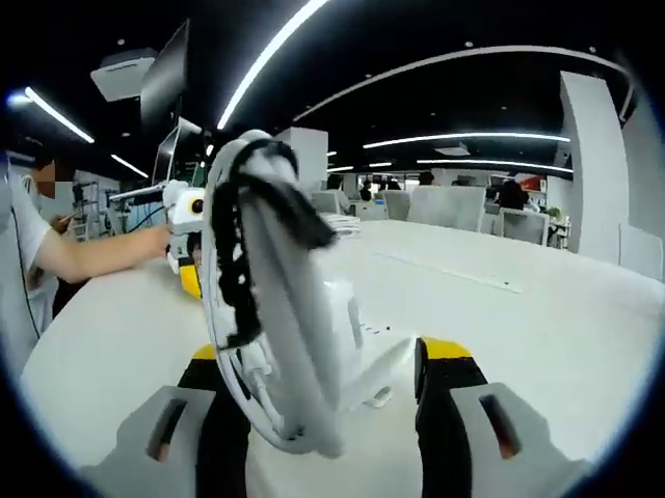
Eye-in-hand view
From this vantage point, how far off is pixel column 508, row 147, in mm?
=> Roughly 3320 mm.
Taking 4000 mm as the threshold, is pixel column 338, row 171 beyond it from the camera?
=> Yes.
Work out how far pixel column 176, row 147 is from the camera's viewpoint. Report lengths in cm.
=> Roughly 61.9 cm.
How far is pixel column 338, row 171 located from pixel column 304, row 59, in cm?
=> Roughly 359.0 cm.
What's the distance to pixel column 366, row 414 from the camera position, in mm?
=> Roughly 98 mm.
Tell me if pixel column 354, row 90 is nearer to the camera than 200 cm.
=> No.
